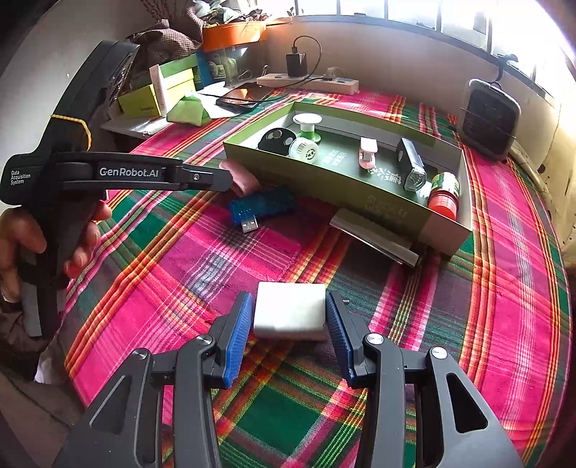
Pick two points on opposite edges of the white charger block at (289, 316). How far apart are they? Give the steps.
Real span ≈ 3.3 cm
Edges: (289, 340), (291, 282)
Span in the image = √((291 - 289)² + (340 - 282)²) = 58 px
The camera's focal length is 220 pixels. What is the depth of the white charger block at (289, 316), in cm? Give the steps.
Distance from the camera = focal length · real span / span in the image = 220 · 3.3 / 58 = 12.5 cm
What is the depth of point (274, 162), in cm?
18.9
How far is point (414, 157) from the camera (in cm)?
18.8
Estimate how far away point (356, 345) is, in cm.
7.3
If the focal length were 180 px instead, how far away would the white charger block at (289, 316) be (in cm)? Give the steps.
Distance from the camera = focal length · real span / span in the image = 180 · 3.3 / 58 = 10.2 cm
